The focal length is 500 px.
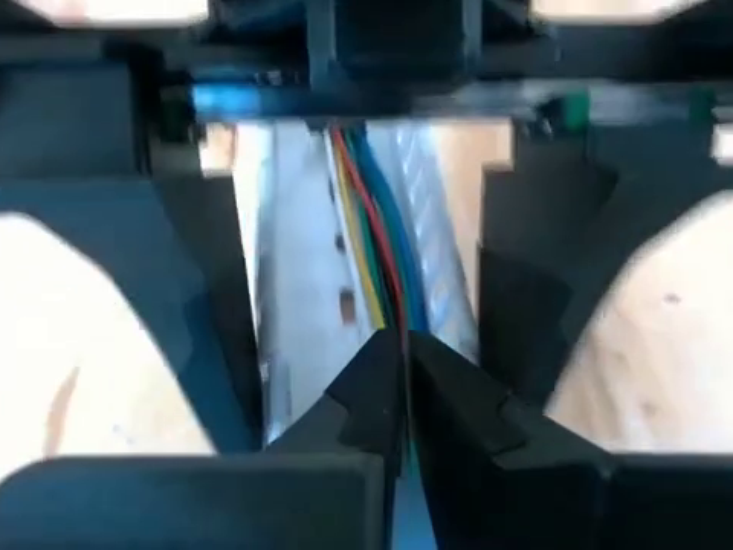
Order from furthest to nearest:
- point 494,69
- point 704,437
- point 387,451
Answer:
point 704,437 → point 494,69 → point 387,451

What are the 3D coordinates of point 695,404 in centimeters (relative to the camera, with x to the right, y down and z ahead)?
(10.1, 4.0, 15.3)

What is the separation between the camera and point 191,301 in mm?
88

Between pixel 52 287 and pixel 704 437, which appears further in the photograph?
pixel 52 287

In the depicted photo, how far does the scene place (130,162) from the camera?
0.251ft

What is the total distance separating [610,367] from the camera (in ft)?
0.525

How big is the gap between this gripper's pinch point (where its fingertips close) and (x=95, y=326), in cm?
11.9

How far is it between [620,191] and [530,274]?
0.027 m

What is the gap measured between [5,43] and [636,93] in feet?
0.337

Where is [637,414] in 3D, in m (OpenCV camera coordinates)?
(0.082, 0.042, 0.152)

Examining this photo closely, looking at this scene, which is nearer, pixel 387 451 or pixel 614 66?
pixel 387 451

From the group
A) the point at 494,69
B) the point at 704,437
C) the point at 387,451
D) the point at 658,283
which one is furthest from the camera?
the point at 658,283

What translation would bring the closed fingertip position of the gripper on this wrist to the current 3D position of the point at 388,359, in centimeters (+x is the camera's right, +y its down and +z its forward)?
(-0.5, -0.4, -2.1)

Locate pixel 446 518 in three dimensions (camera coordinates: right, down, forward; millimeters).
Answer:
(12, 38, 77)

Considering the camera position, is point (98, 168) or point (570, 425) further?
point (570, 425)

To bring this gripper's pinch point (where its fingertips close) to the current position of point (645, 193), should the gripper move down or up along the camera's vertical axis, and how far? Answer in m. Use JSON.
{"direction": "up", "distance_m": 0.033}

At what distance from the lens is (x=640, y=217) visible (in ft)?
0.293

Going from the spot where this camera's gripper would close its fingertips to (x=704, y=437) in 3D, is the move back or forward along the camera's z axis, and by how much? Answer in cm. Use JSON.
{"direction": "forward", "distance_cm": 3.9}

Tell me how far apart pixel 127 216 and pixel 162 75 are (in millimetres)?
23

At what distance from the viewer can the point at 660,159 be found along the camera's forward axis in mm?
84

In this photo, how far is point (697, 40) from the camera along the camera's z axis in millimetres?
94

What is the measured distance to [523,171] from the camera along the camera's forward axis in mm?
113

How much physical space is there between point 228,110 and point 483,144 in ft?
0.492

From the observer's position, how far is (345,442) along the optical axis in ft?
0.203

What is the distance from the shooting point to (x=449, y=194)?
0.648 feet

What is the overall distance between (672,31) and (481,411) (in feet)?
0.263

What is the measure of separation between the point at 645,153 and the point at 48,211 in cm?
9.8
